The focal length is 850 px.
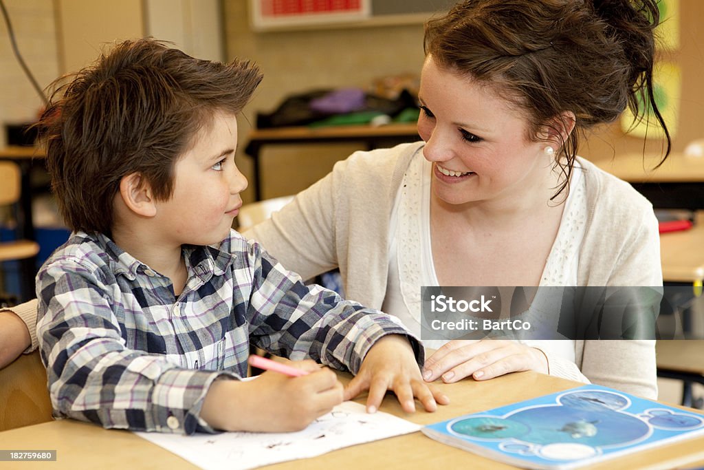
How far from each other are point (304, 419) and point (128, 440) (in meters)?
0.16

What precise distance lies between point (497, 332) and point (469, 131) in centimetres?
34

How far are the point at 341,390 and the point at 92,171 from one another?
1.39 feet

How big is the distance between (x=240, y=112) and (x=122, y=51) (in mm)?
165

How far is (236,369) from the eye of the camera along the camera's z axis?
1062 millimetres

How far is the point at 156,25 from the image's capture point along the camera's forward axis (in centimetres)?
481

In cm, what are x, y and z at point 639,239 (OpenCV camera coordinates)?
(44, 1, 129)

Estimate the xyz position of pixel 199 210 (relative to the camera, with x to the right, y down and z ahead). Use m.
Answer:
(-0.18, -0.03, 1.00)

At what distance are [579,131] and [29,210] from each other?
3.17 metres

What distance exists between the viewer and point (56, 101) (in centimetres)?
103

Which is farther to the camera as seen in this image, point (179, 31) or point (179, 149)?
point (179, 31)

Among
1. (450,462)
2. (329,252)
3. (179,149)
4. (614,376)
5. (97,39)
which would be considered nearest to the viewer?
(450,462)

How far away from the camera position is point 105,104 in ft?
3.21

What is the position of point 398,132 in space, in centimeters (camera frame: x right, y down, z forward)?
(21, -47, 392)

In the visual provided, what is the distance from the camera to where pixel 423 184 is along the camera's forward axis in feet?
4.71

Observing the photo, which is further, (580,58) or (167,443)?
(580,58)

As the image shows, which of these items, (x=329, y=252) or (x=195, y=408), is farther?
(x=329, y=252)

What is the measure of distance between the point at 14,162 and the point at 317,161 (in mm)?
1822

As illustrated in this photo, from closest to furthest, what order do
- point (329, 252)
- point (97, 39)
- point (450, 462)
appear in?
point (450, 462) < point (329, 252) < point (97, 39)

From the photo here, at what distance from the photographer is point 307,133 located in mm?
4109

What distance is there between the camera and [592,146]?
9.20ft

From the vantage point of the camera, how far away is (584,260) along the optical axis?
1.33 m

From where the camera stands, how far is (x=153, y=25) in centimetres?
479
